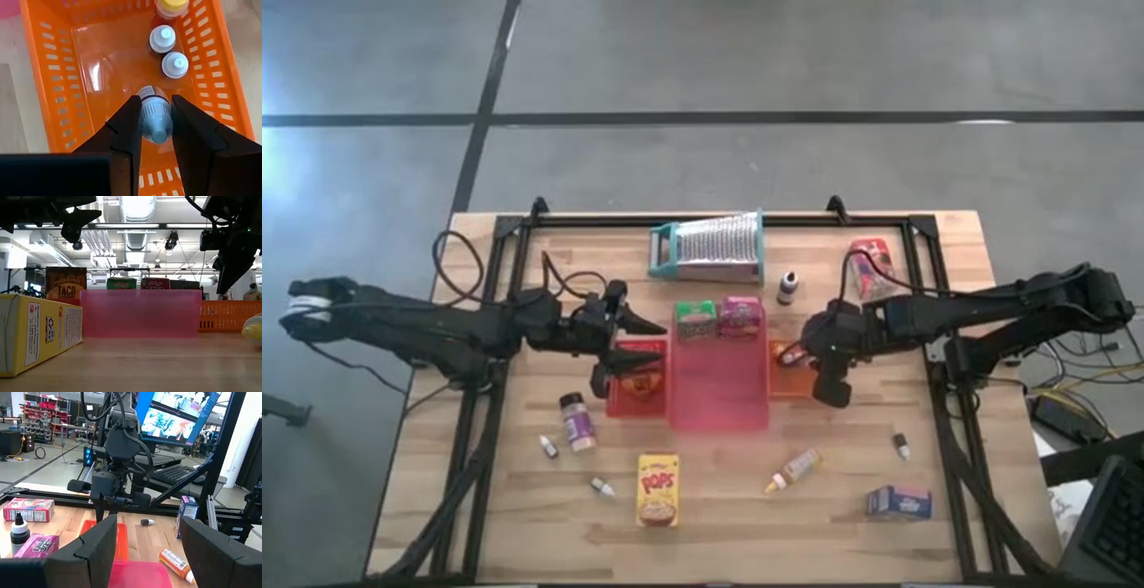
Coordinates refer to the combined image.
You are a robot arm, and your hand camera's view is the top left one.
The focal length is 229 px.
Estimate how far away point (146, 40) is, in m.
0.18
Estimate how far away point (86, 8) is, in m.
0.16
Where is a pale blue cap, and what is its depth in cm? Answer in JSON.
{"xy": [155, 120], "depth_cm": 9.3}
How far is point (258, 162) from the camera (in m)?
0.04
